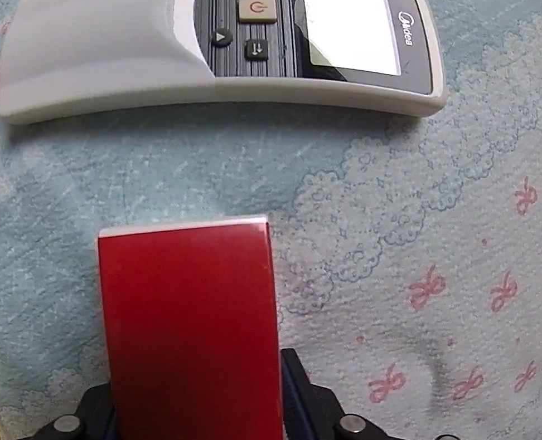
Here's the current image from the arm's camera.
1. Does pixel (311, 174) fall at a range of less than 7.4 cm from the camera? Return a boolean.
false
